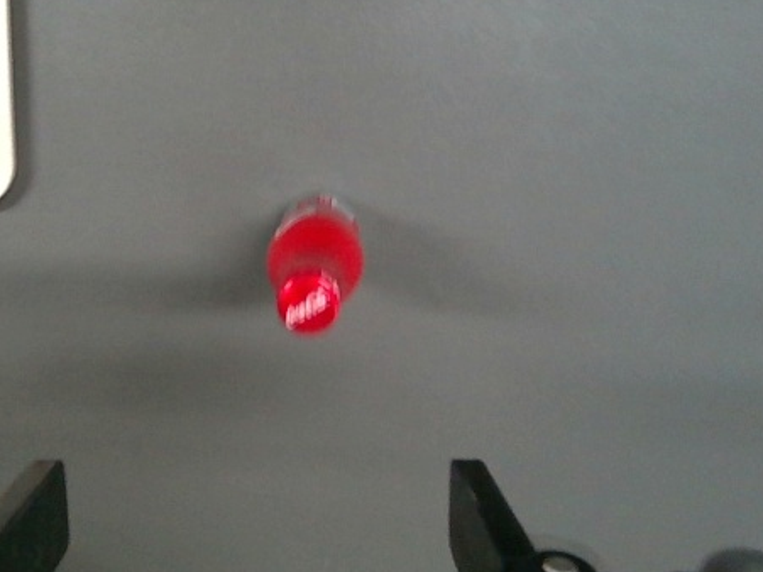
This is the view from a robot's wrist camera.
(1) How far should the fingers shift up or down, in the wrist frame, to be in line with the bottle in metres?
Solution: up by 0.032
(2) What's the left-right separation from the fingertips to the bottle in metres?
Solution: right by 0.020
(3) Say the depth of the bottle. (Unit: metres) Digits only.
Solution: 0.321
